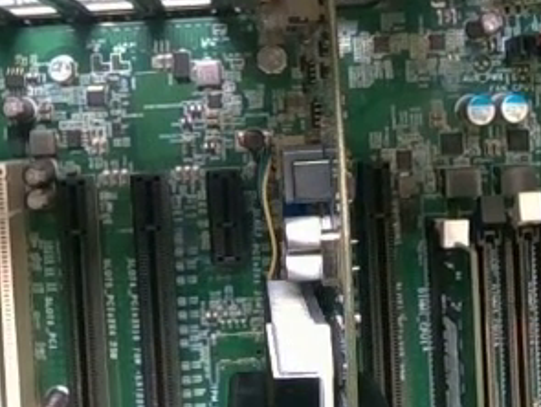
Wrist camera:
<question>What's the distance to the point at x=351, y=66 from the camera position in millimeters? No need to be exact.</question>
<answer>It's roughly 202 millimetres from the lens.</answer>
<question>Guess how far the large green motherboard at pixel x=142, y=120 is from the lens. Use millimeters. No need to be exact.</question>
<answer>The depth is 201 millimetres.</answer>
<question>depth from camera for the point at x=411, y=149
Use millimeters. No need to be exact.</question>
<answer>205 millimetres, roughly.</answer>
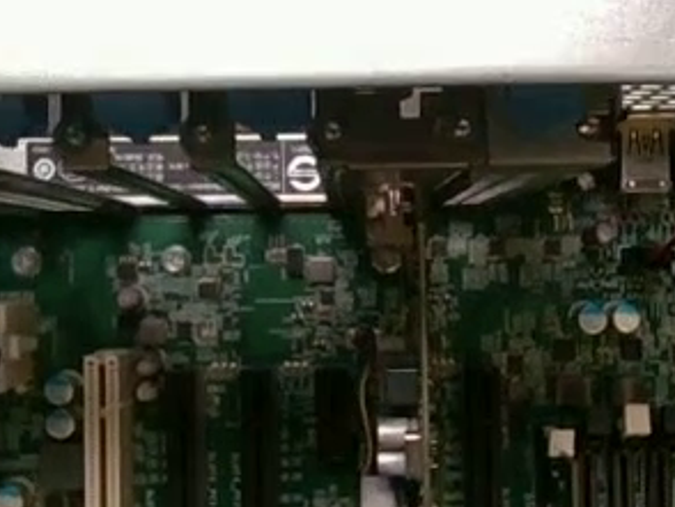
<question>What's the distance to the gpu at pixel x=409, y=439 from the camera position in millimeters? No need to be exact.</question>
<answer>It's roughly 182 millimetres from the lens.</answer>
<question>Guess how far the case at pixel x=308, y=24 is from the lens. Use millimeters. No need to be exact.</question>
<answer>The depth is 102 millimetres.</answer>
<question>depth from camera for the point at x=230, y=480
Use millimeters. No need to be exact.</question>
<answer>253 millimetres, roughly.</answer>
